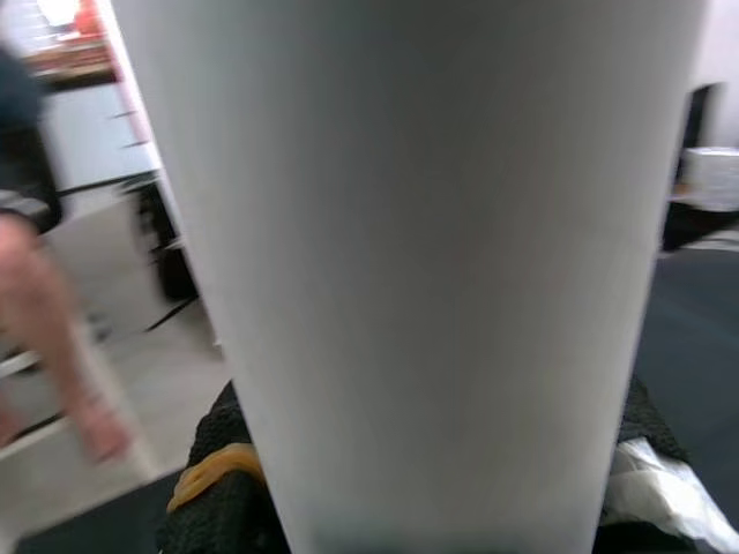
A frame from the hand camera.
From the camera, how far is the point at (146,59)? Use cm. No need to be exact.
approx. 4cm
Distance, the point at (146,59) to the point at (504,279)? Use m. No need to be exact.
approx. 0.04m
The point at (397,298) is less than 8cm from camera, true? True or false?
true
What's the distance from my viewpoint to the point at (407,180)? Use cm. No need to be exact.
approx. 4cm
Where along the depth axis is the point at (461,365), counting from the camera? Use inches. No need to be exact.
approx. 2in
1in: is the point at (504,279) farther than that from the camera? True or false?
true
